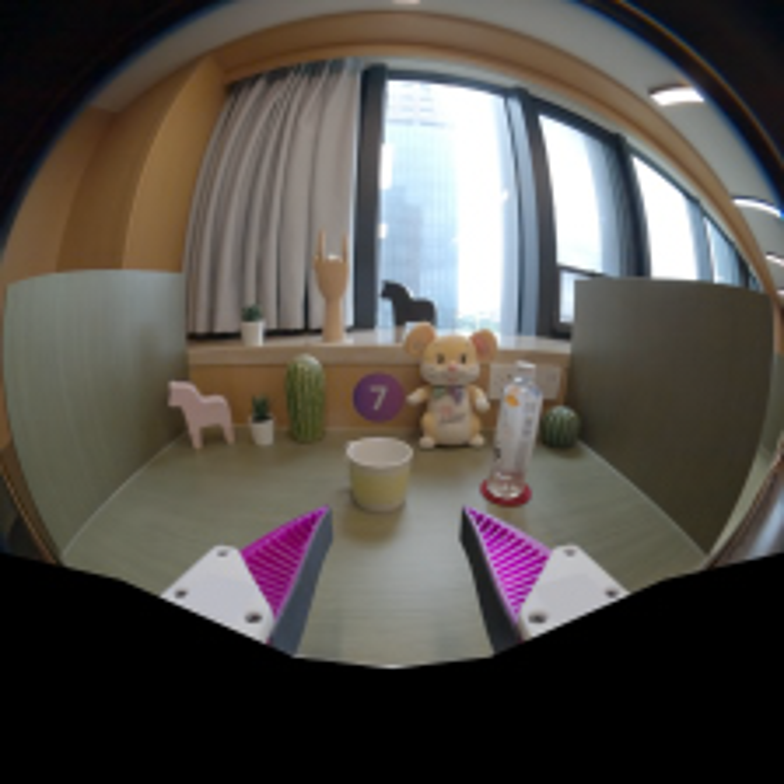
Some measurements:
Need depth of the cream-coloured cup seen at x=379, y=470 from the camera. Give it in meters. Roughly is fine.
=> 0.40m.
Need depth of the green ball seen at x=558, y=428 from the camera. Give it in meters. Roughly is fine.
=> 0.60m.
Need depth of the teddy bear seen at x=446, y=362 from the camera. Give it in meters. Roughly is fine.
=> 0.60m.
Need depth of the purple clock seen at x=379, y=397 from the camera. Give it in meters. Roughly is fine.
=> 0.71m.
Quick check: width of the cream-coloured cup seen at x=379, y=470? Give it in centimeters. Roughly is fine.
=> 8cm.
